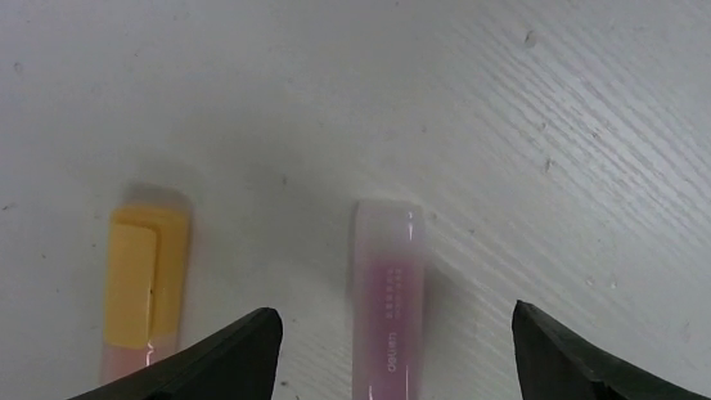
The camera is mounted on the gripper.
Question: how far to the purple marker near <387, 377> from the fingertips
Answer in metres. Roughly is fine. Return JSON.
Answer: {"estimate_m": 0.04}

